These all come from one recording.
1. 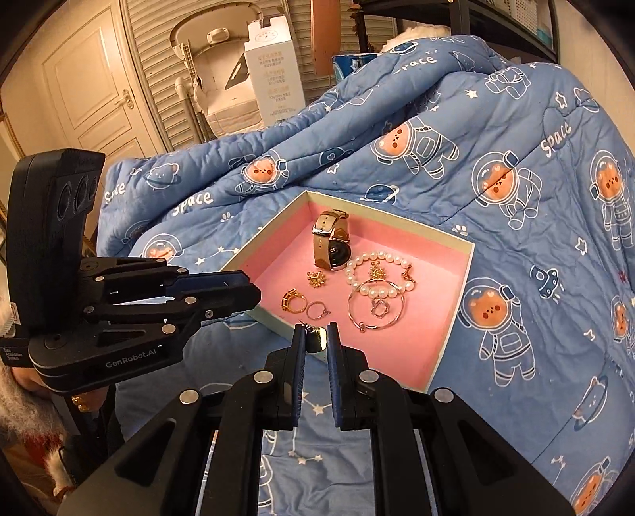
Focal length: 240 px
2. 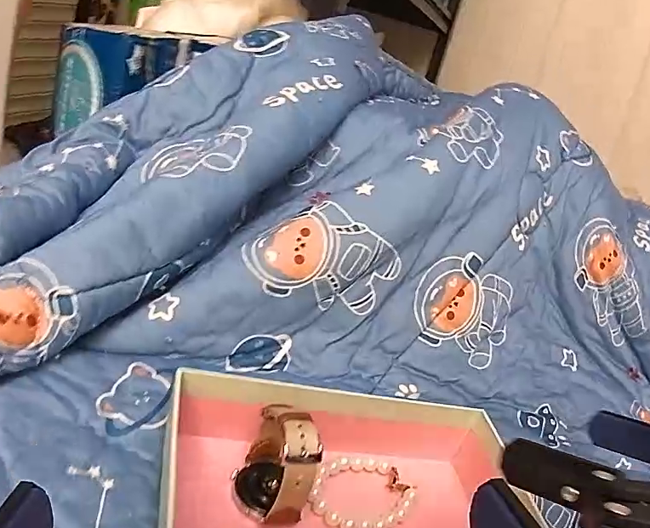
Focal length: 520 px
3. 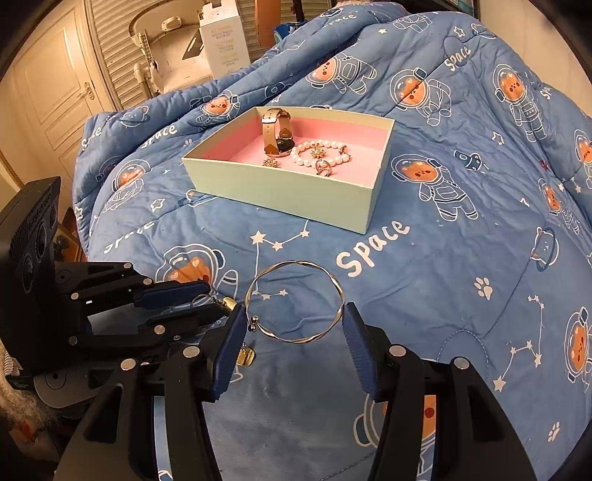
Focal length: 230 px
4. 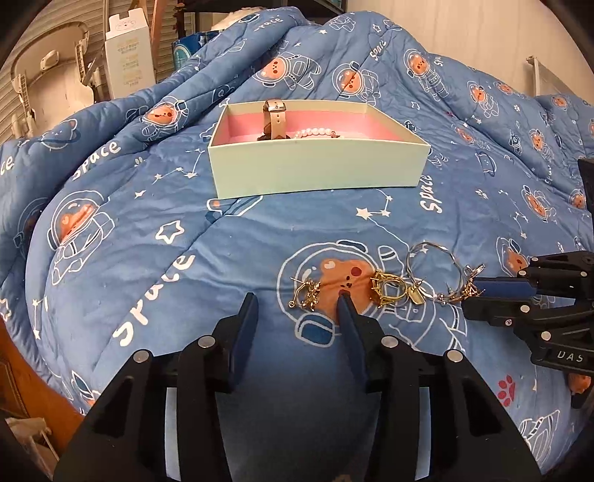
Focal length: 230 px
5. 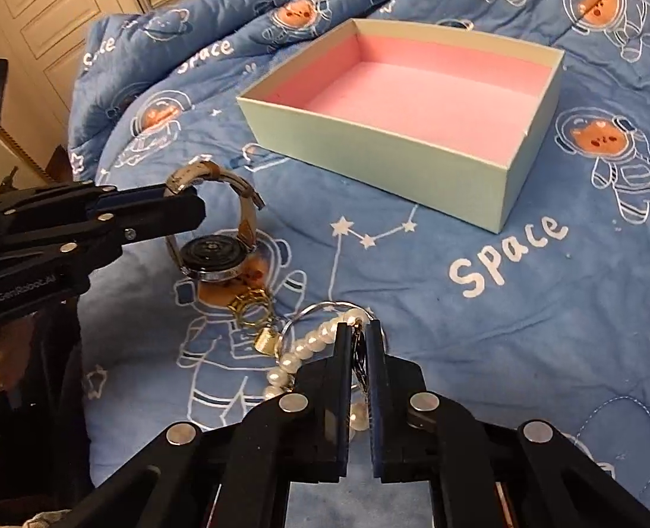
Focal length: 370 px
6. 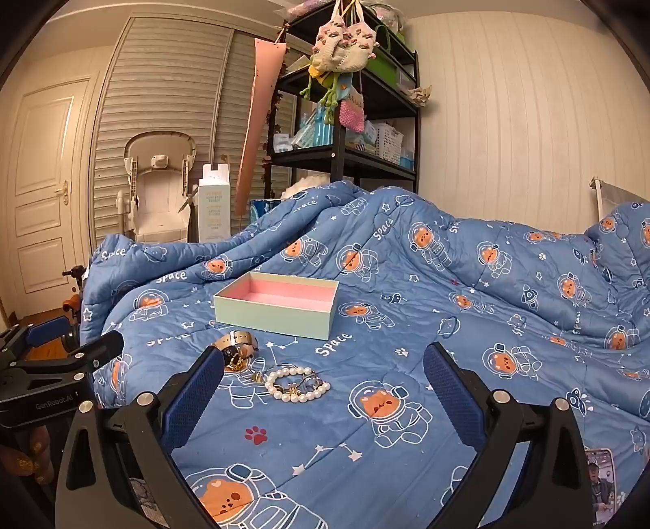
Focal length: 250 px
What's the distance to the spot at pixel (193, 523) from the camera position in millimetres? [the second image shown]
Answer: 231 millimetres.
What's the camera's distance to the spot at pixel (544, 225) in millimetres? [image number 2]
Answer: 469 millimetres.
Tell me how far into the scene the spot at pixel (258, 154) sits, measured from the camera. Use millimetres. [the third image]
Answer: 279 millimetres.
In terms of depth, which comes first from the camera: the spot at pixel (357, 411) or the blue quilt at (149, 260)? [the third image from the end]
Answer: The spot at pixel (357, 411).
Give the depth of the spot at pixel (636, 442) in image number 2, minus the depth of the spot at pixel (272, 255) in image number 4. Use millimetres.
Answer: 72 millimetres.
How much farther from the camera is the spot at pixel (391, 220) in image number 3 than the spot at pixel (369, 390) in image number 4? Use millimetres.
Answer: 122 millimetres.
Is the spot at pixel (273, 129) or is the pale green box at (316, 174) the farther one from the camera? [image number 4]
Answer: The spot at pixel (273, 129).
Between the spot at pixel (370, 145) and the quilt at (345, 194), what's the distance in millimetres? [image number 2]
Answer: 87 millimetres.
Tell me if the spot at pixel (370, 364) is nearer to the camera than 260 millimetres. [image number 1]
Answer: Yes.
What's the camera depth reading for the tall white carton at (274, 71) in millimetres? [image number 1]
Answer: 418 millimetres.
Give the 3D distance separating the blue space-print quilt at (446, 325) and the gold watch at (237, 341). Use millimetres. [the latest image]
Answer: 353 millimetres.
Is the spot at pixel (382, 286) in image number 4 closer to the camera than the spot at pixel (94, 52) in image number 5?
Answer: Yes.
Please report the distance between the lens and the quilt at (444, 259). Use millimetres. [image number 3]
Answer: 157 millimetres.
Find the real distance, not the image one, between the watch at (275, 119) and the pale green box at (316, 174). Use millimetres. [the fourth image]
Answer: 92 millimetres.
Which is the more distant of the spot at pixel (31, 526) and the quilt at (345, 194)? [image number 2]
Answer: The quilt at (345, 194).
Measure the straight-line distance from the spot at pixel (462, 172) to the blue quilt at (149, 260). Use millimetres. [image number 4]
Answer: 374 millimetres.
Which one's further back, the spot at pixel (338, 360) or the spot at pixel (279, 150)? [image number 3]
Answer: The spot at pixel (279, 150).
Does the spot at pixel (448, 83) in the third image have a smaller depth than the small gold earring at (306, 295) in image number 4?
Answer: No.
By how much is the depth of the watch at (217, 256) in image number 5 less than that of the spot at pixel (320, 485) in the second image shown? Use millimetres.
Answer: 84 millimetres.
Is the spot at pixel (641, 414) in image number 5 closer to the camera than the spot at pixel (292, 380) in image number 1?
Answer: No.
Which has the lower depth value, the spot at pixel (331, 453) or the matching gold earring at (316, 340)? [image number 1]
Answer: The matching gold earring at (316, 340).
